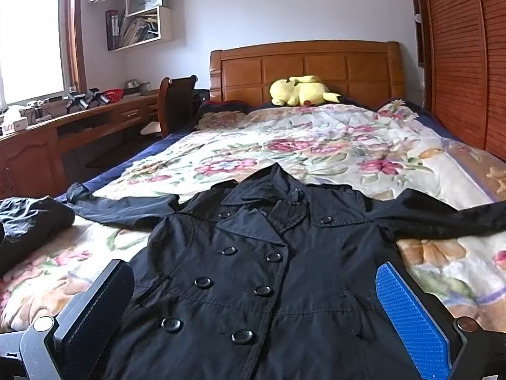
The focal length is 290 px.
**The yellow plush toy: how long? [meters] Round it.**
0.4 m

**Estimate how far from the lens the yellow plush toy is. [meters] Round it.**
1.8 m

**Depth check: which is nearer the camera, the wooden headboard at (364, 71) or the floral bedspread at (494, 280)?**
The floral bedspread

